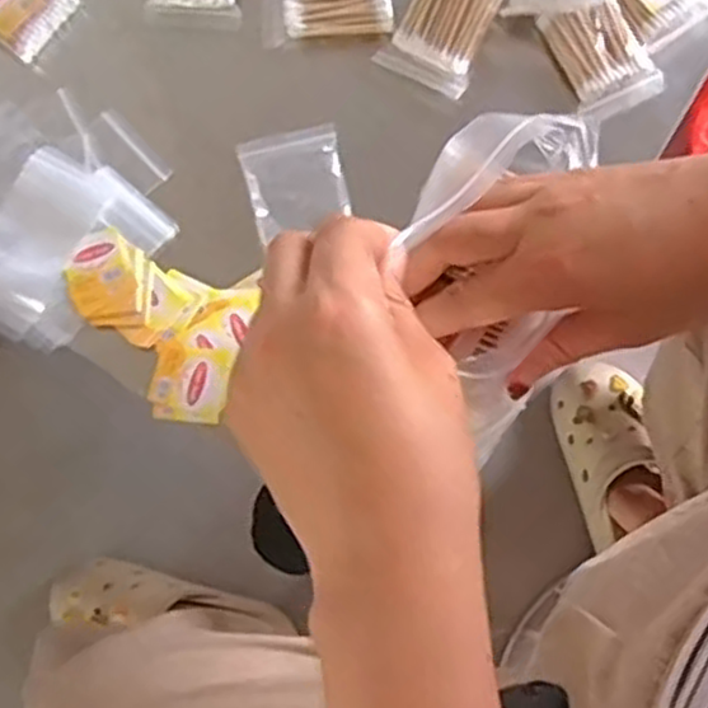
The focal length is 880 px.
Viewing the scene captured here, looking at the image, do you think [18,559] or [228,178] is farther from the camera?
[18,559]

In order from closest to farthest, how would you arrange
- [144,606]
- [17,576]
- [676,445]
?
1. [676,445]
2. [144,606]
3. [17,576]

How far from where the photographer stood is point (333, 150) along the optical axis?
596 millimetres

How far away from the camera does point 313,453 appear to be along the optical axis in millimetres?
273

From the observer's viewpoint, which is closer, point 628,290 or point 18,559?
point 628,290

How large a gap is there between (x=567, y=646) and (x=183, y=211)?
36.2 cm

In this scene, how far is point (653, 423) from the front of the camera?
865mm

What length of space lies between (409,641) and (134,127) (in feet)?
1.518

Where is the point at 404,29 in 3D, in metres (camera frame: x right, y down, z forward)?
(0.035, -0.222, 0.607)

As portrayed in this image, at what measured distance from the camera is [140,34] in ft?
2.059

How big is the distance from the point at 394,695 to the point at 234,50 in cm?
49.9

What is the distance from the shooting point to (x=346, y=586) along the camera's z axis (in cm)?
27.5

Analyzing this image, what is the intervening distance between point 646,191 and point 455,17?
1.052ft

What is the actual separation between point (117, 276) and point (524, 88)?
0.311 m

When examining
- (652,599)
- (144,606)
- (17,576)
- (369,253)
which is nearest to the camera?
(369,253)

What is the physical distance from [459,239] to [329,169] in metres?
0.262

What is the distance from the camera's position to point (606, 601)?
455mm

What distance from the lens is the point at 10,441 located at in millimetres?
1087

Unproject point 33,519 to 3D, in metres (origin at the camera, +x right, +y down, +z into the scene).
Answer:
(-0.384, 0.199, 1.068)

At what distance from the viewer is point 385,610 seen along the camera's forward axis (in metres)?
0.270

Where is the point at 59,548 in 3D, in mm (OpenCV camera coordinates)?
(-354, 234, 1068)

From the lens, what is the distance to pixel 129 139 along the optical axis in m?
0.609

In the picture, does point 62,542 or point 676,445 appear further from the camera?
point 62,542
